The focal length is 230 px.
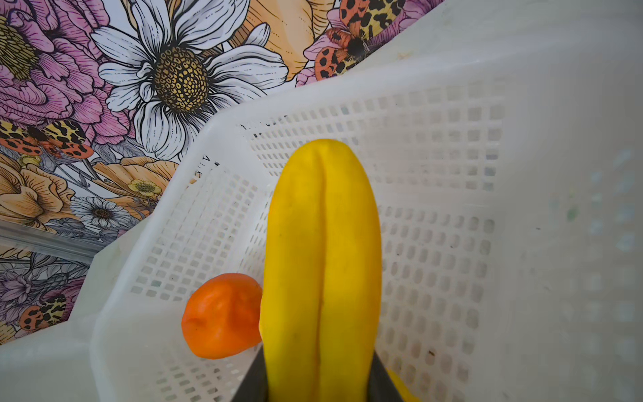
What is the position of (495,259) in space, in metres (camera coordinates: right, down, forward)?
(0.121, 0.038, 0.160)

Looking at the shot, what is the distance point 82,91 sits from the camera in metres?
0.35

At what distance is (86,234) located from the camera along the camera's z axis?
24.66 inches

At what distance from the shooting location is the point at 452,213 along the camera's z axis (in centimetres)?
18.7

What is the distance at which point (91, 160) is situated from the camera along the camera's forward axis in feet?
1.48

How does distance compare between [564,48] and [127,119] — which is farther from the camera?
[127,119]

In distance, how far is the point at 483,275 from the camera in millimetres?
159

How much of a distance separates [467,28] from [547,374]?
12.33 inches

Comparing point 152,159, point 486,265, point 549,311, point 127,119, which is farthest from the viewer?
point 152,159

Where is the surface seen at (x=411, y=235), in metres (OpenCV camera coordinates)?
(0.077, 0.029, 0.196)

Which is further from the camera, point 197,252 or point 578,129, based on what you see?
point 197,252

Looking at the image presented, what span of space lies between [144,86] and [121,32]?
68mm

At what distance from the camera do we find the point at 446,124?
0.16 m

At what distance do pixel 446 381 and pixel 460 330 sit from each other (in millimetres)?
31

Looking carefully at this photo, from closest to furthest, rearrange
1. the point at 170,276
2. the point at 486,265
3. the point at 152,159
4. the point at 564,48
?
the point at 564,48, the point at 486,265, the point at 170,276, the point at 152,159

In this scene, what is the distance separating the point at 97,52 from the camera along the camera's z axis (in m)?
0.32

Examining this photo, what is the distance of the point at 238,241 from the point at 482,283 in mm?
268

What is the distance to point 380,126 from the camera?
7.13 inches

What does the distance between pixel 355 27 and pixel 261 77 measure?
16.1 centimetres

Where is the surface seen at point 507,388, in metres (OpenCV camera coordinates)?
(0.107, 0.101, 0.128)

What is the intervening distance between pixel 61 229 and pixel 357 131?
85.1cm

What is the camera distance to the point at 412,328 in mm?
164

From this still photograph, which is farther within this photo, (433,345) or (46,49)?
(46,49)
